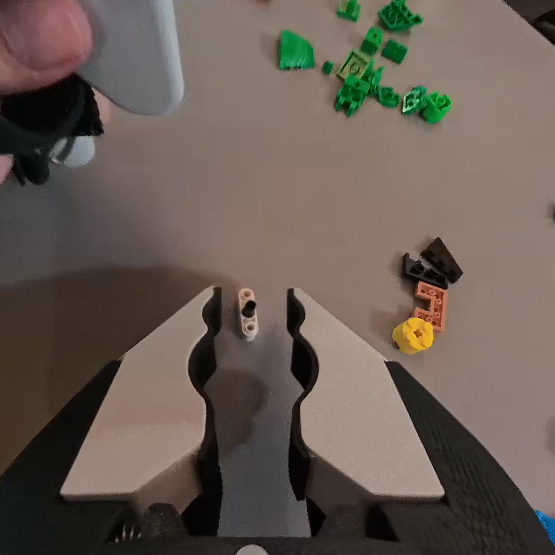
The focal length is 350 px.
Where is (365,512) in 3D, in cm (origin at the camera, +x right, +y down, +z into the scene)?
(1.6, 4.3, 6.0)

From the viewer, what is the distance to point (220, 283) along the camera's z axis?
17.1 cm

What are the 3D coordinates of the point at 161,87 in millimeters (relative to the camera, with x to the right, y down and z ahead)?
(-29, -45, 91)

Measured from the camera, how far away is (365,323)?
0.179 metres

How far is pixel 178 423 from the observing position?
7.2cm

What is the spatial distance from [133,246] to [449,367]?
6.56 inches

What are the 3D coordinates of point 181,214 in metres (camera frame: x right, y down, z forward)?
(-0.050, -0.030, 0.184)

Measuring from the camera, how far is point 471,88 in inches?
11.33

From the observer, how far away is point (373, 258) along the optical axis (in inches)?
7.80

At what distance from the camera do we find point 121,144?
195mm

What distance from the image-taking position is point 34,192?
0.561ft

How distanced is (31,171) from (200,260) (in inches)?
3.10

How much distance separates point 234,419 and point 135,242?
3.80 inches

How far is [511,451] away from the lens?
16.4 centimetres

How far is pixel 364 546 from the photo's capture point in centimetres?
4.8
